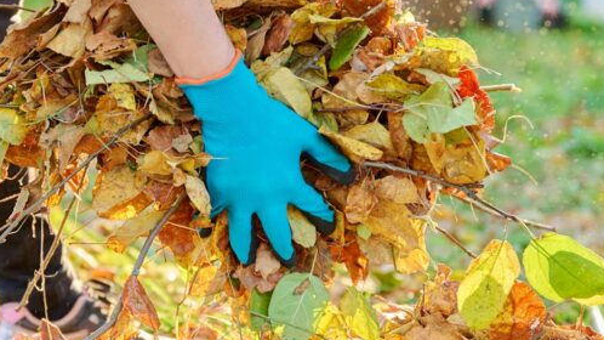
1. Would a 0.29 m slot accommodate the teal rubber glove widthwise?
yes
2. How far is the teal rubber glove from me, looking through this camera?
1.61 m
